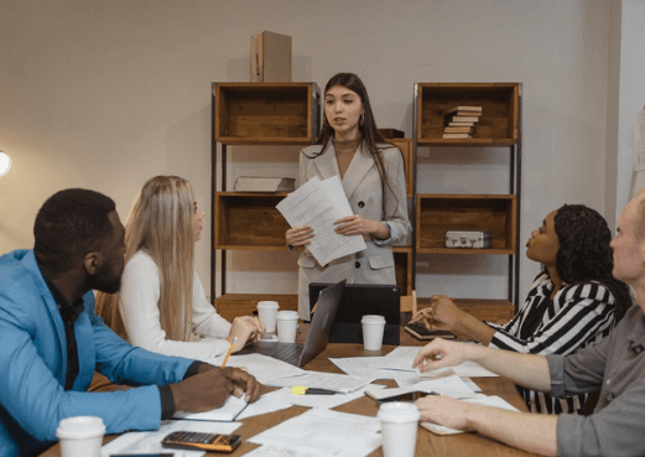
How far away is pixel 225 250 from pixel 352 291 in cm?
237

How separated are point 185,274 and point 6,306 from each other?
894 mm

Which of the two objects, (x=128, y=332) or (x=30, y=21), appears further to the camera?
(x=30, y=21)

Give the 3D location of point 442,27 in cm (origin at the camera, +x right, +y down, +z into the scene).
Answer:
(76, -127, 441)

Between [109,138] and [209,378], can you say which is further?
[109,138]

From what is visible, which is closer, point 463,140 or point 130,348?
point 130,348

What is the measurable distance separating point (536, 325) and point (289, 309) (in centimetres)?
222

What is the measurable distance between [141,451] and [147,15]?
391 centimetres

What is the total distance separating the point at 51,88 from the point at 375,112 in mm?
2150

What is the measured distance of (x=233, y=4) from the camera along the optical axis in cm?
451

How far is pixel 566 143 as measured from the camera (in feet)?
14.3

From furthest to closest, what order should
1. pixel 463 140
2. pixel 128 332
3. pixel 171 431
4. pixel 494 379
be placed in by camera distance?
pixel 463 140 → pixel 128 332 → pixel 494 379 → pixel 171 431

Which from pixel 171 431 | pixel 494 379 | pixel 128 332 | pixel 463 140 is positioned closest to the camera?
pixel 171 431

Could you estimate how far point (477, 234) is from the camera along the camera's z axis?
4013 millimetres

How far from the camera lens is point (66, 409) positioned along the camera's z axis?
4.15 ft

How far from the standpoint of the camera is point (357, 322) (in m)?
2.20

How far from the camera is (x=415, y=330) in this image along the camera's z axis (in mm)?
2337

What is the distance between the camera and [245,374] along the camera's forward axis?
1490 mm

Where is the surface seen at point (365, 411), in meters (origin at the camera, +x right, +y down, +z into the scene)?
(0.09, 0.37, 1.40)

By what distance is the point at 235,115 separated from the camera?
4.43m

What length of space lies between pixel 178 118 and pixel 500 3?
2.18 meters

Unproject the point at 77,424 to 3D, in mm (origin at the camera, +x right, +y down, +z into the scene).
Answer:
(-358, 286, 1028)

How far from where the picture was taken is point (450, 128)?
4.04m
